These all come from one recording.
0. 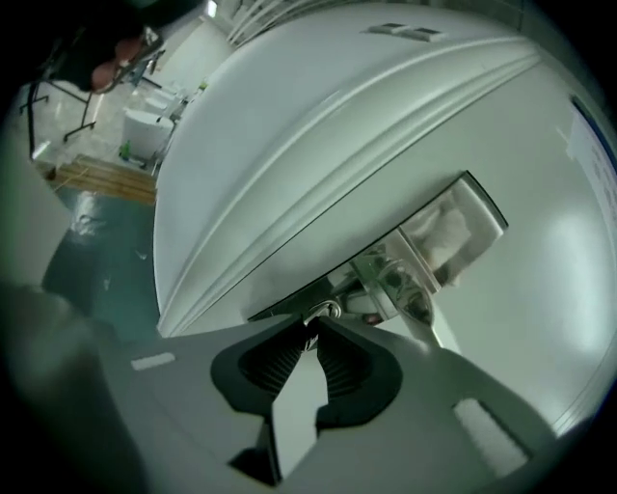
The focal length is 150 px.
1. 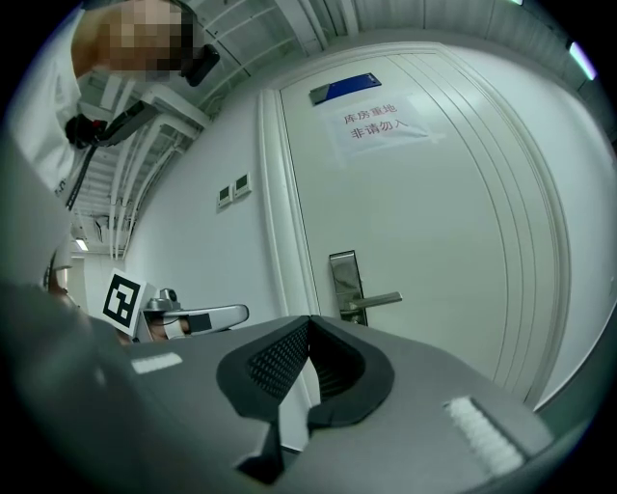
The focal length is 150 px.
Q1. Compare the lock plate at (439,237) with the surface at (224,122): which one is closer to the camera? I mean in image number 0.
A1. lock plate at (439,237)

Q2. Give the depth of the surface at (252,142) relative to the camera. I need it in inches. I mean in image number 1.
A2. 21.2

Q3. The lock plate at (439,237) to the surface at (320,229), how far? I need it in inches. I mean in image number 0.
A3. 4.5

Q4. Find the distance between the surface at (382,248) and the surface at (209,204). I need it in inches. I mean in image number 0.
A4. 13.2

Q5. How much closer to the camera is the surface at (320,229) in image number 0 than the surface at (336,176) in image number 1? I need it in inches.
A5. 9.7

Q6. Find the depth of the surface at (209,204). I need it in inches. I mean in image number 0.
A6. 10.8

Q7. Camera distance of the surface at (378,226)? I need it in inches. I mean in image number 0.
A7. 5.1

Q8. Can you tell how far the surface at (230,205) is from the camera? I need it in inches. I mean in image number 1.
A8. 22.2

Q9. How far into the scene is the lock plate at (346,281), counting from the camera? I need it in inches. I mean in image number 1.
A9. 14.6

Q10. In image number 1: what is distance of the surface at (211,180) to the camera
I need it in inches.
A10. 25.2

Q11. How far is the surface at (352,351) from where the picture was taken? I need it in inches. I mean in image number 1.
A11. 2.6

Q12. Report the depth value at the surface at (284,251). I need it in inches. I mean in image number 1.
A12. 17.1

